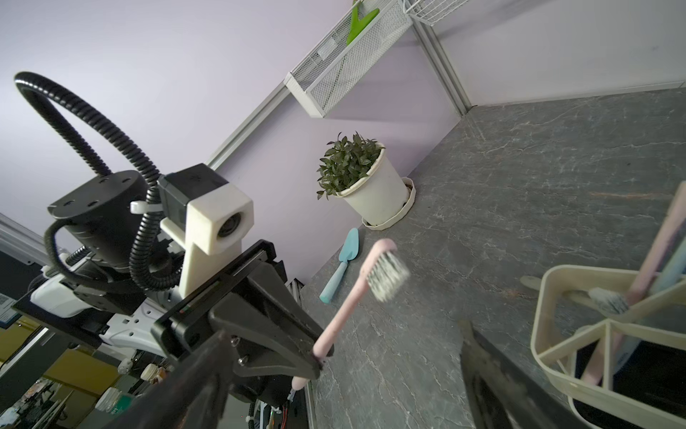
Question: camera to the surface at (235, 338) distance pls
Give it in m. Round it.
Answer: That's 0.16 meters.

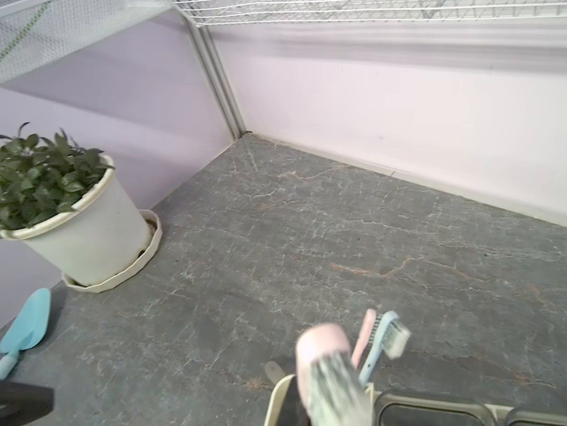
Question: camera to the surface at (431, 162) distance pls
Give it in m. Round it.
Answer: That's 0.47 meters.

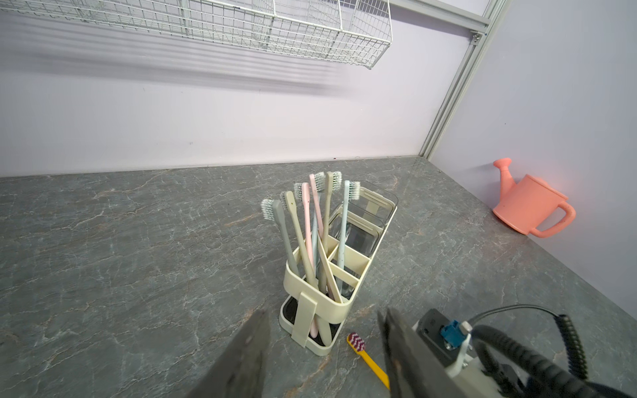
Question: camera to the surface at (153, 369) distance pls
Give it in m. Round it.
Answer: That's 0.24 meters.

